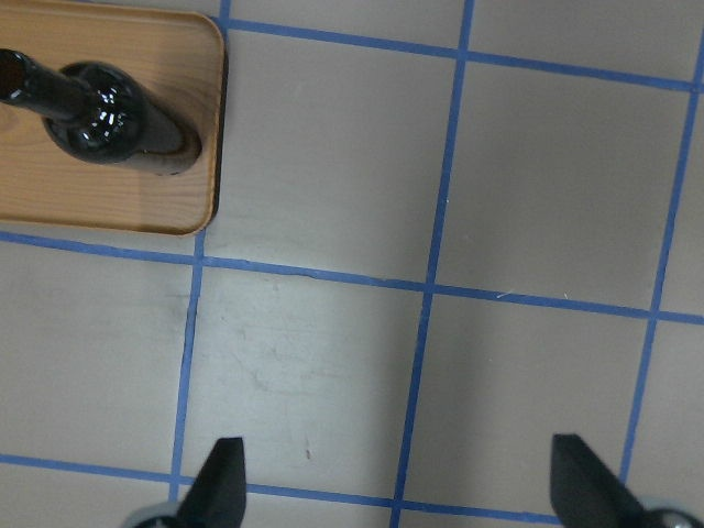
How should I move, left or right, to get my gripper in line with the bottle seen at <100, 116>?
left
Is the gripper going to be short of the bottle seen at <100, 116> even after moving 10 centimetres in the direction it points? Write 1 for yes and 0 for no.
1
Give the up/down error between the gripper's forward axis and the bottle seen at <100, 116>, measured in the wrist camera view. (Unit: cm) No need to be exact. Number only. Count down as positive.
-14
